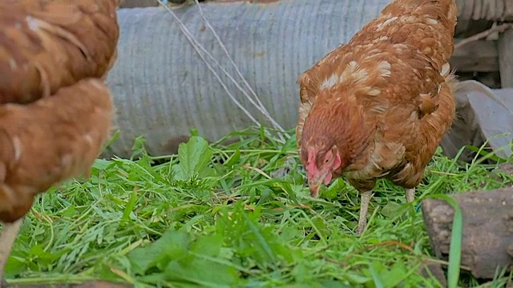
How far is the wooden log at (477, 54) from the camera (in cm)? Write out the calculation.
Opposite edges: (450, 61), (498, 60)
Actual size ≈ 26.8 cm
Size in pixels = sqrt((498 - 450)^2 + (61 - 60)^2) = 48 px
Focal length ≈ 690 px
Depth = focal length * actual size / size in pixels = 690 * 26.8 / 48 = 385.2 cm
